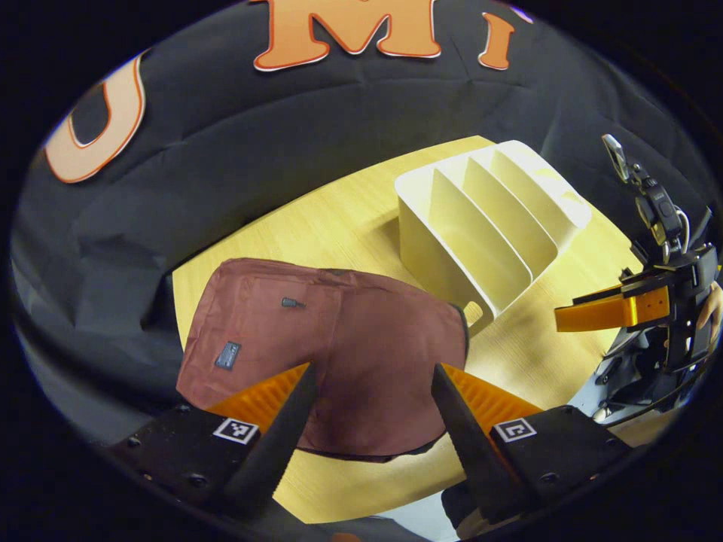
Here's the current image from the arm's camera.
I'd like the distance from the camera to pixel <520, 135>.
roughly 26 in
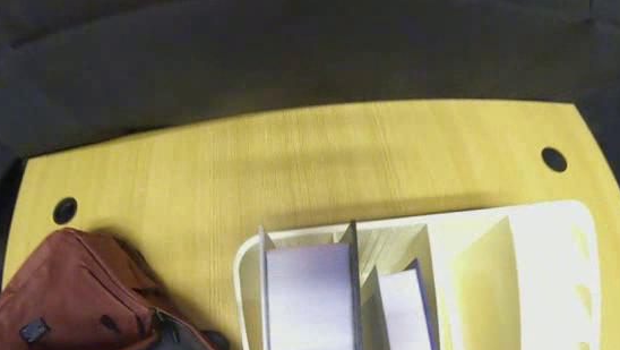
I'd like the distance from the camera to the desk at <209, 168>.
roughly 22 in
